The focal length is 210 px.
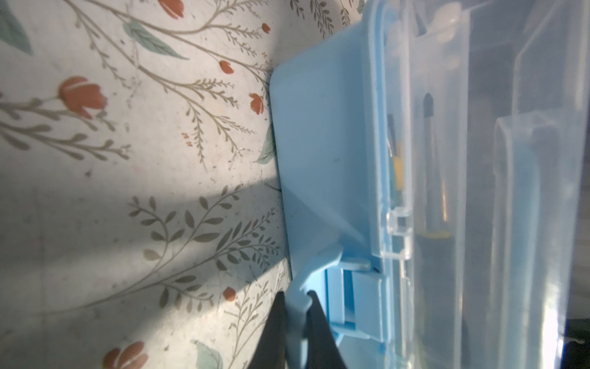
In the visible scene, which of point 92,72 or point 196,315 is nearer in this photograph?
point 92,72

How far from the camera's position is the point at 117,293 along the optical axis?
78 millimetres

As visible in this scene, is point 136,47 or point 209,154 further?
point 209,154

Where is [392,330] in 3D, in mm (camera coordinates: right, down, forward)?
(48, 67, 102)

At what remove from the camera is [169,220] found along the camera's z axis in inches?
3.60

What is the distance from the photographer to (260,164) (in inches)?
5.15

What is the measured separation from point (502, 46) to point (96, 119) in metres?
0.135

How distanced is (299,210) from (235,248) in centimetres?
4.5

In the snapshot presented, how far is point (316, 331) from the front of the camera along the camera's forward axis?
70mm

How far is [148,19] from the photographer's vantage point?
0.277 ft

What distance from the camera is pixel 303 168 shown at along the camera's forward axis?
12.7 cm

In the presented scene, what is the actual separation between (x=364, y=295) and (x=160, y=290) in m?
0.093

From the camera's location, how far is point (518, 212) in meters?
0.080

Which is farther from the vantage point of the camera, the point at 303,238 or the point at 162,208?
the point at 303,238

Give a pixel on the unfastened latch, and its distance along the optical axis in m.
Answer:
[320,267], 0.098 m

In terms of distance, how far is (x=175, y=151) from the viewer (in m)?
0.093

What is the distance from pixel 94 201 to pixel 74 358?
4.9 centimetres

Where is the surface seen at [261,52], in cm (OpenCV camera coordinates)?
(-2.1, -7.8, 13.0)
